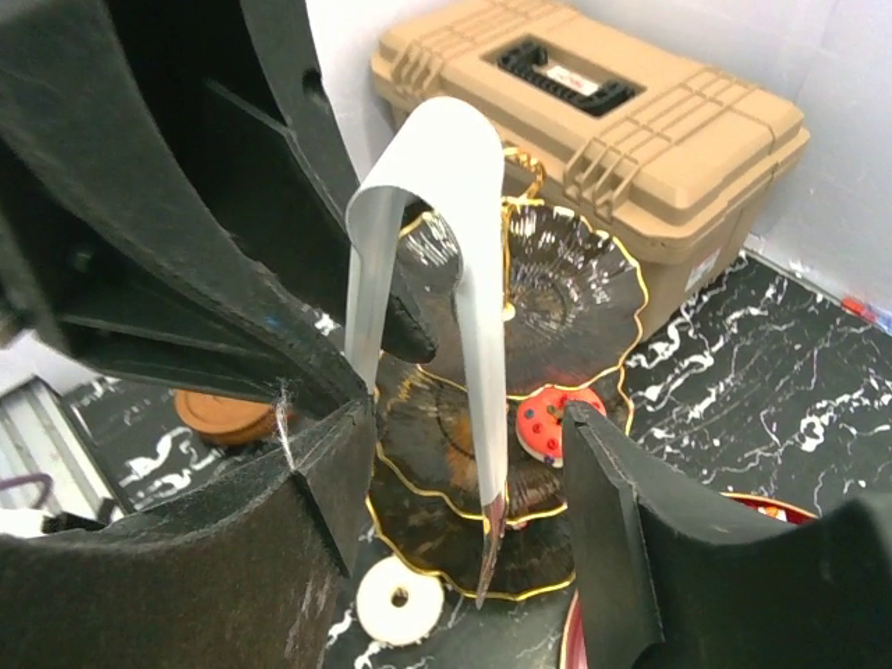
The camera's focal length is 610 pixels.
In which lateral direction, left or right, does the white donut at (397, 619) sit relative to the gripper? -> Left.
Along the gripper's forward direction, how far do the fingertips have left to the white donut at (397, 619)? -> 5.6 centimeters.
